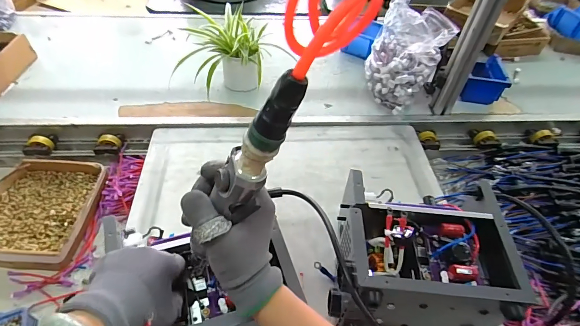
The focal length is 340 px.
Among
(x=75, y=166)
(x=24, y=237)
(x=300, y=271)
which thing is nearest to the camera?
(x=300, y=271)

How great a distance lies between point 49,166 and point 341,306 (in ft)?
2.20

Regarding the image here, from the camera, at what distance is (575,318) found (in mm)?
586

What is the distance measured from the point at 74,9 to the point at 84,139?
31.12 inches

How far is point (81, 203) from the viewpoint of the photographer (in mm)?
670

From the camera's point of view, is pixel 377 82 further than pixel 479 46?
Yes

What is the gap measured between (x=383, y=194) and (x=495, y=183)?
14.79 inches

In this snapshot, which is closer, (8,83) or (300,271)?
(300,271)

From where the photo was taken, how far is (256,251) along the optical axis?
0.32 meters

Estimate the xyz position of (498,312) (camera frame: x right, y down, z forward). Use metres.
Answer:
(0.250, 0.178, 0.416)

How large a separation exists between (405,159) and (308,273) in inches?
13.50

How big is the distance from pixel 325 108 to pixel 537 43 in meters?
0.72

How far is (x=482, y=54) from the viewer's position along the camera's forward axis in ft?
3.36

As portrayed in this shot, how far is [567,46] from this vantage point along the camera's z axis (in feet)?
3.43

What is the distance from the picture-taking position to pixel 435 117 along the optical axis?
32.26 inches

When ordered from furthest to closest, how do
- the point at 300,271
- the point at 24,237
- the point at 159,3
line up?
the point at 159,3 → the point at 24,237 → the point at 300,271

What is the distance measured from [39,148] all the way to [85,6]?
32.33 inches

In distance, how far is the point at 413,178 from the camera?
70.9 cm

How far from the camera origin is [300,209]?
65.5cm

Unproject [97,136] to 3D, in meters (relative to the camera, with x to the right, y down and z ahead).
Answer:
(-0.440, -0.062, 0.776)

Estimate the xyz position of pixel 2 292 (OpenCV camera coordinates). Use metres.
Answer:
(-0.502, 0.227, 0.596)

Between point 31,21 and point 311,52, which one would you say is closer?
point 311,52

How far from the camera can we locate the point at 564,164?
2.535 ft
